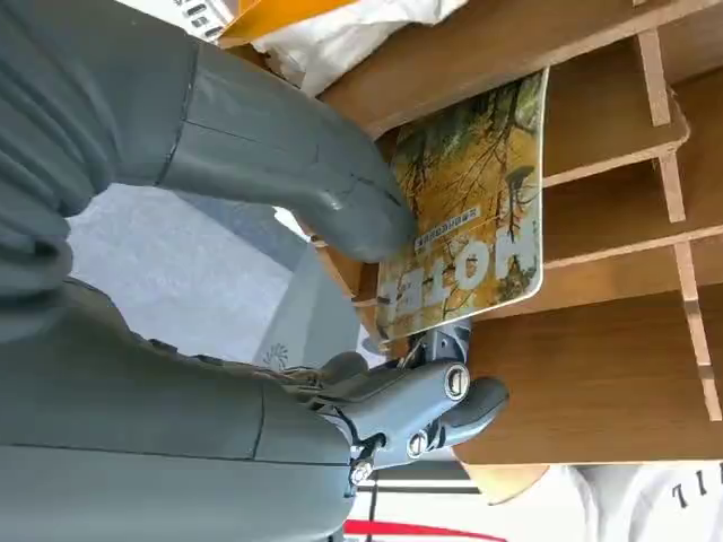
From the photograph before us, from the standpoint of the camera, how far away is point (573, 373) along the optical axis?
191 millimetres

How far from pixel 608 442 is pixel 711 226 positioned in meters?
0.09

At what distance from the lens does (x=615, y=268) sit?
0.18m

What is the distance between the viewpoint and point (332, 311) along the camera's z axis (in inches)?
54.62

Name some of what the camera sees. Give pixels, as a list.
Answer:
- card (470, 216)

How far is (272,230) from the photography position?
1.77 meters

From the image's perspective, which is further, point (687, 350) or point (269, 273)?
point (269, 273)

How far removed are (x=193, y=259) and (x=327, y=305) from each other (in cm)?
87.7

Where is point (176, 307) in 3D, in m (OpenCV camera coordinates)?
(-0.910, 0.183, 2.515)

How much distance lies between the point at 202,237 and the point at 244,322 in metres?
0.80

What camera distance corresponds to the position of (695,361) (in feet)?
0.54

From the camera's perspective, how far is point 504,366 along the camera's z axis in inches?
8.30

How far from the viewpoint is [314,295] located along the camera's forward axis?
1.35 meters

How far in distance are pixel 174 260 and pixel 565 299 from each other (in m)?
2.04

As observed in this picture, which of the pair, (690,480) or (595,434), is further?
(690,480)

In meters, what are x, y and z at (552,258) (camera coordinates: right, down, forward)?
(0.057, -0.004, 0.140)

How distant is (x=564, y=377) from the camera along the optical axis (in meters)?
0.19

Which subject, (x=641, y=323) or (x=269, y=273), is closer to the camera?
(x=641, y=323)
